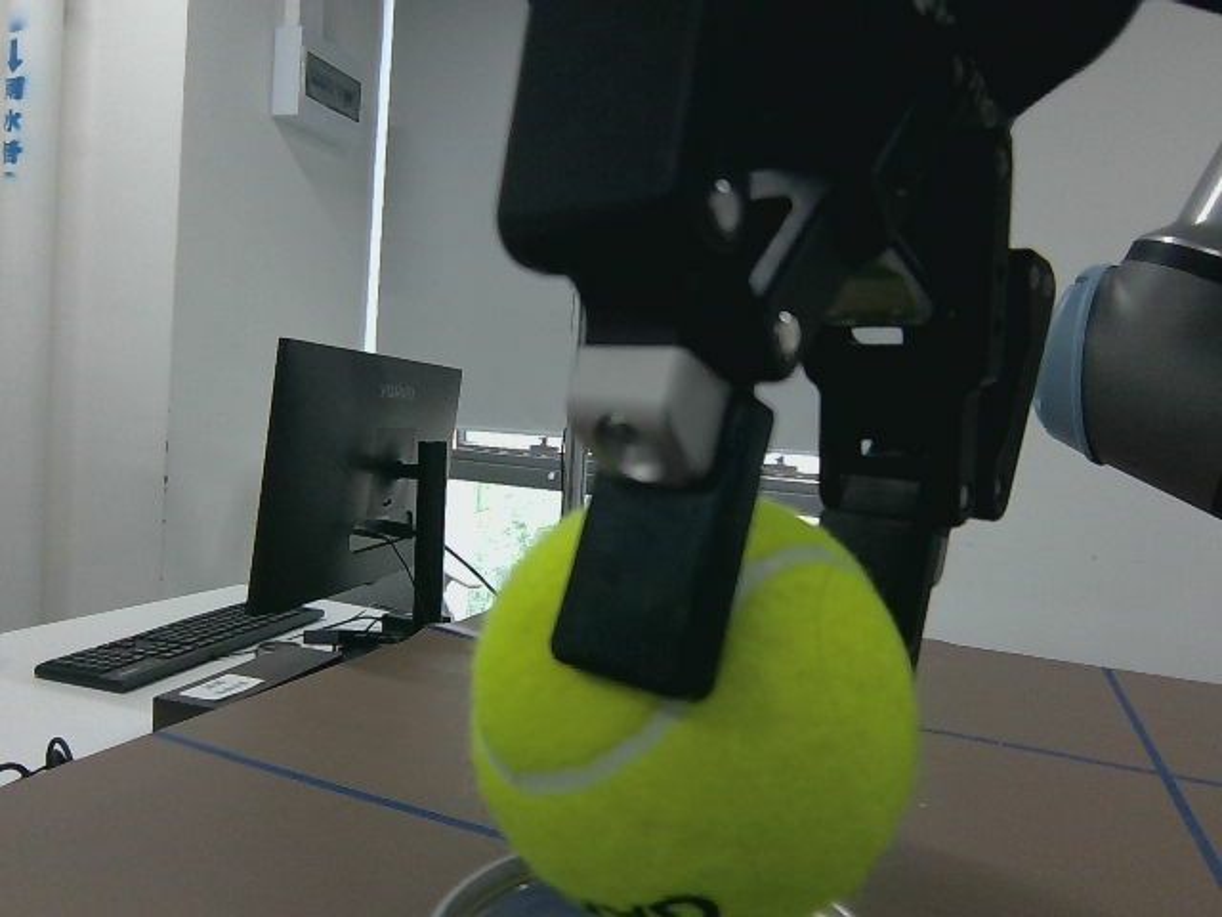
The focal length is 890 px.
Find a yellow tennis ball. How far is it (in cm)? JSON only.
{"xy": [749, 801], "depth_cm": 11.1}
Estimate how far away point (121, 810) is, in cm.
59.5
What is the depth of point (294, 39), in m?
2.32
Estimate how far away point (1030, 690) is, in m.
1.04
